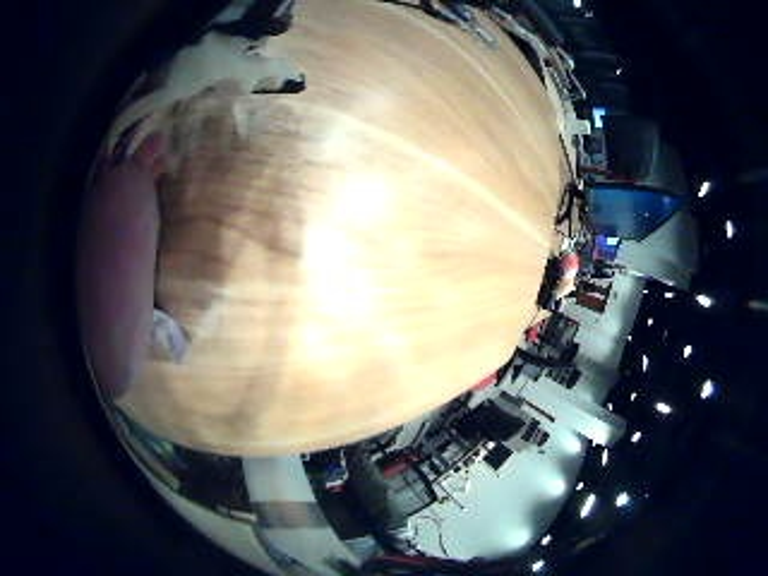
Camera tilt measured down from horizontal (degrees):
55
